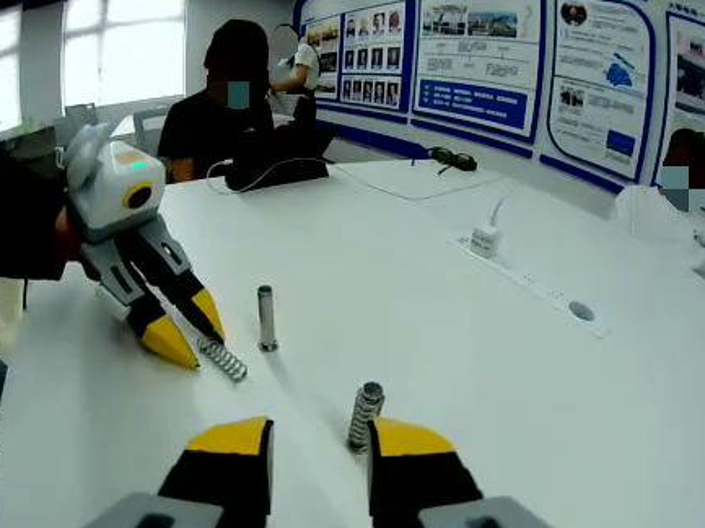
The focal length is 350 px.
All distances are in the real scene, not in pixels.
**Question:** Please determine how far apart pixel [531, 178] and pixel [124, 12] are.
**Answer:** approx. 4.69 m

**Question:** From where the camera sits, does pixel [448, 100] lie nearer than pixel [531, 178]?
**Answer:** no

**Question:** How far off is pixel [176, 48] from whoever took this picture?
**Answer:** approx. 3.26 m

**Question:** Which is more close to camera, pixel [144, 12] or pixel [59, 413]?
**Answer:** pixel [59, 413]

